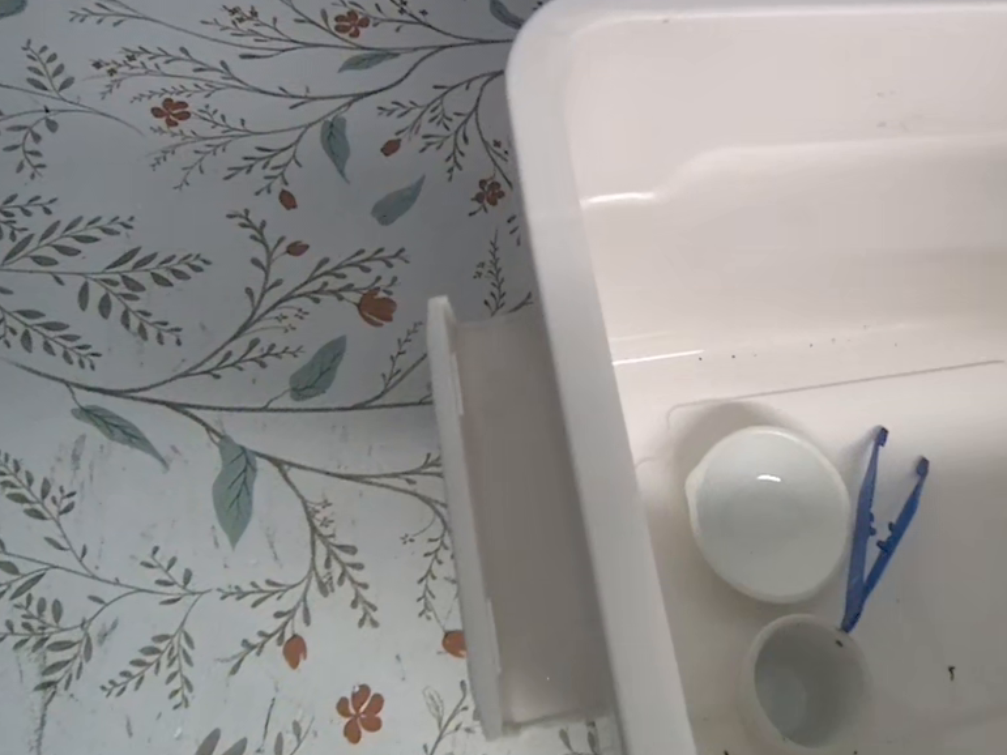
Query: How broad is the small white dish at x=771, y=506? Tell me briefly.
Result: The small white dish at x=771, y=506: about 63 millimetres.
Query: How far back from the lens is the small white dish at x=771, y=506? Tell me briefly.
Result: 343 millimetres from the camera.
